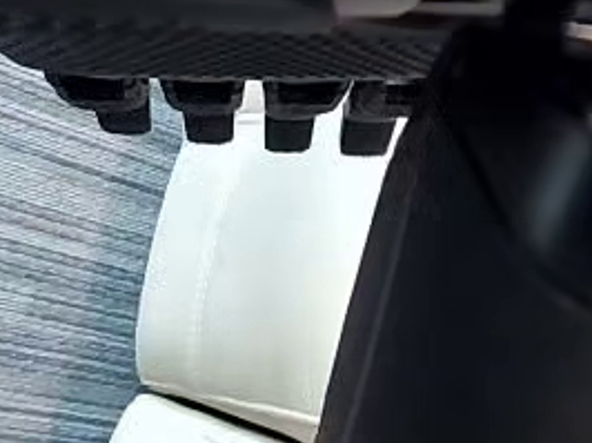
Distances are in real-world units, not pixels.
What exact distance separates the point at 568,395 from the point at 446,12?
0.105 ft

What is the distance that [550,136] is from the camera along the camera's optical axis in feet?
0.161

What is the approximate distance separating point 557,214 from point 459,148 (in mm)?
10

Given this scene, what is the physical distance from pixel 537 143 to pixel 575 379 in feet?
0.058

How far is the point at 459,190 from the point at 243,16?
0.023 metres

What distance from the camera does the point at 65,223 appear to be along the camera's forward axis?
0.564 metres

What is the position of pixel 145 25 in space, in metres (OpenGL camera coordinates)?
(-0.014, 0.018, -0.060)

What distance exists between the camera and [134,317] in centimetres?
59.7

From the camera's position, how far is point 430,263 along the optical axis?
0.057 metres

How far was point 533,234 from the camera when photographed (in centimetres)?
5.0

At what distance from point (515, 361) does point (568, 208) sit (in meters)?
0.013

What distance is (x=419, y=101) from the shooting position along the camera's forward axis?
0.064 metres

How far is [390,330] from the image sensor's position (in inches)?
2.41

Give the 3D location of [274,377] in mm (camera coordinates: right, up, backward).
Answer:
(-10, -73, -310)

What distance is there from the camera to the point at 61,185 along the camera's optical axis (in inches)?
22.11

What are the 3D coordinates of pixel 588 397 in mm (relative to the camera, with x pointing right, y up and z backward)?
(22, -13, -50)

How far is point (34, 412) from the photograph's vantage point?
1.817 ft
